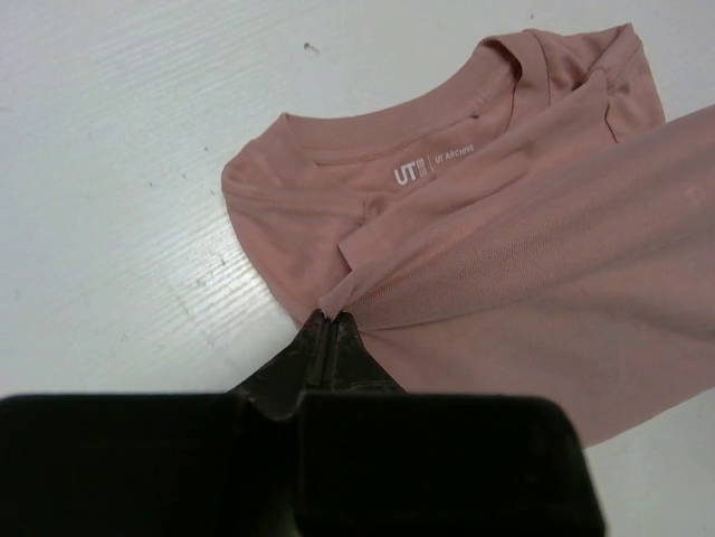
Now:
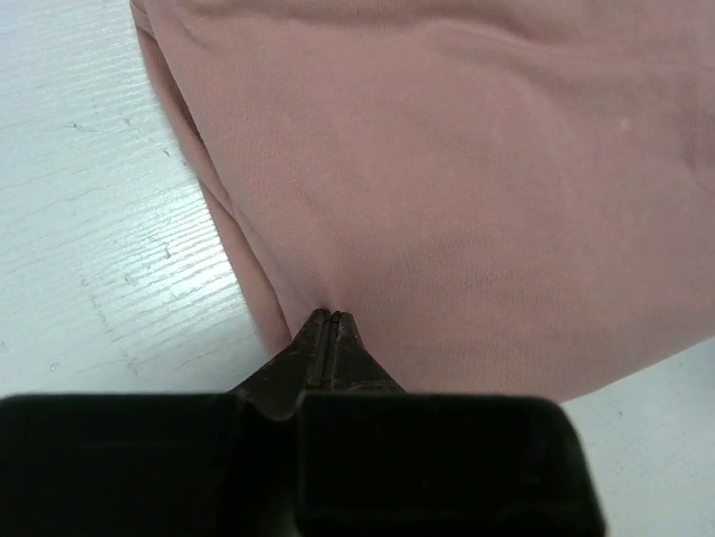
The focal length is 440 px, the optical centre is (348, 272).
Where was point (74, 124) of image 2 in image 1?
[151, 183]
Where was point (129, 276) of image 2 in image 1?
[200, 281]
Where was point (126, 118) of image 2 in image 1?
[185, 173]
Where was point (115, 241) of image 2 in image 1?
[189, 258]
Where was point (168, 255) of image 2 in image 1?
[224, 263]
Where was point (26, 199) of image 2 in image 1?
[128, 238]
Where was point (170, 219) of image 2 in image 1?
[223, 239]
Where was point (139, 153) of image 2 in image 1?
[196, 197]
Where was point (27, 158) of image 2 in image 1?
[125, 210]
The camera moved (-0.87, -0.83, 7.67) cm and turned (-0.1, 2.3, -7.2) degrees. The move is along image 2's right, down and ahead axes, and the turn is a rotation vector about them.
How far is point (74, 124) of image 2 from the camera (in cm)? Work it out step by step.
Match in image 1: (151, 183)
Lens distortion: small
Without the rotation = (151, 183) rotated by (0.1, -2.3, 7.2) degrees = (142, 155)
Parallax in x = 142 − 74 = 68 px
Pixels from centre = 142 − 348 = -206 px
Depth = (focal length × move right − pixels from centre × move ahead) ÷ parallax = (440 × (-0.87) − (-206) × 7.67) ÷ 68 = (-382.8 − (-1580.02)) ÷ 68 = 1197.22 ÷ 68 = 17.6 cm
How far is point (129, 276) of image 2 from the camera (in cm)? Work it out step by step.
Match in image 1: (200, 281)
Lens distortion: small
Without the rotation = (200, 281) rotated by (0.1, -2.3, 7.2) degrees = (180, 260)
Parallax in x = 180 − 129 = 51 px
Pixels from centre = 180 − 348 = -168 px
Depth = (focal length × move right − pixels from centre × move ahead) ÷ parallax = (440 × (-0.87) − (-168) × 7.67) ÷ 51 = (-382.8 − (-1288.56)) ÷ 51 = 905.76 ÷ 51 = 17.8 cm
